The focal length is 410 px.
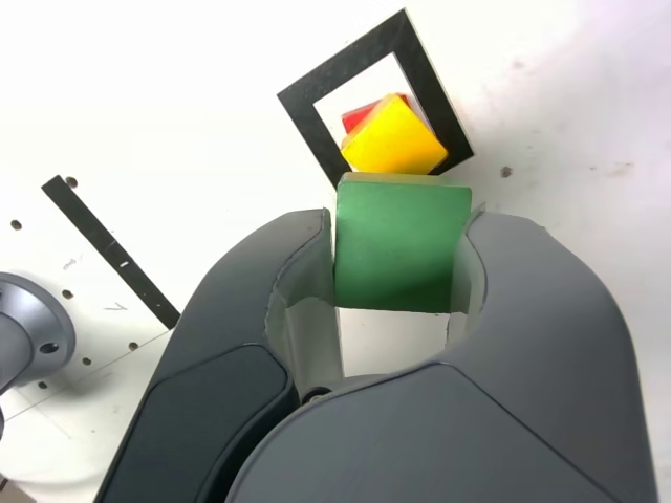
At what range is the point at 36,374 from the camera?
1.164ft

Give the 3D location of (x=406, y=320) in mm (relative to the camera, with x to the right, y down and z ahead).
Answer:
(61, 56, 339)

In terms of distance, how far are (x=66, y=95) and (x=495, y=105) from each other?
0.961 feet

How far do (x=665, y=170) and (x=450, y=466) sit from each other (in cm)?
33.1

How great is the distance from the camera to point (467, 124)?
27.8 centimetres

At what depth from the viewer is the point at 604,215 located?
0.298 meters

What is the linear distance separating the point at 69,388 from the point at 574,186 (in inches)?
18.34

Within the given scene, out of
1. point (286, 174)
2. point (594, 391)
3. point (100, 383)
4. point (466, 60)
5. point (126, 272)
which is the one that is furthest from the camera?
point (100, 383)

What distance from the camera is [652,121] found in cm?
27.2

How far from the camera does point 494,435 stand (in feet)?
0.175

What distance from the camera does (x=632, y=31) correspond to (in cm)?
25.2

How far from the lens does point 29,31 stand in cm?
26.5

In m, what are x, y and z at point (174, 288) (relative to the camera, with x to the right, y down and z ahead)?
(-0.130, 0.030, 0.337)

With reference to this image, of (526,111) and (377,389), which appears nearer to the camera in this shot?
(377,389)

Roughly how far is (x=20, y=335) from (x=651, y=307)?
1.679ft

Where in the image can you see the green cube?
(401, 243)

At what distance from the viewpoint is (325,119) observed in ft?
0.919

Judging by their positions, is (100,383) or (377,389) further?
(100,383)
